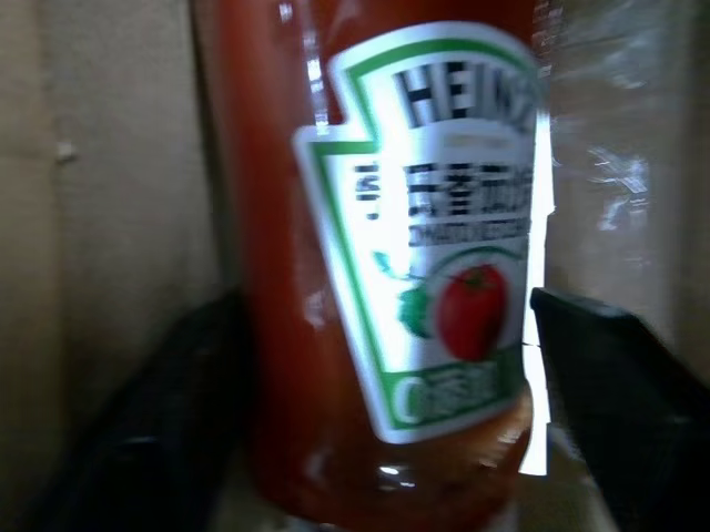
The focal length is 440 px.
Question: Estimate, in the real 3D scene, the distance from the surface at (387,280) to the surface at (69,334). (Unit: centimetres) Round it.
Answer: about 6 centimetres

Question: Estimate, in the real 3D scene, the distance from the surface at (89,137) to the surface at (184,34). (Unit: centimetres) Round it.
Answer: about 3 centimetres

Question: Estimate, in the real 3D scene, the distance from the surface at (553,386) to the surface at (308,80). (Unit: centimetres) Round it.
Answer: about 7 centimetres

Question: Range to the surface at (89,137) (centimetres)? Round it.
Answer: about 8 centimetres

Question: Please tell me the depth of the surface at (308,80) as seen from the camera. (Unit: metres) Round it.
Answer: about 0.07 metres

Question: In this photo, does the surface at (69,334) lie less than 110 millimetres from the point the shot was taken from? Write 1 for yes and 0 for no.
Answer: 1

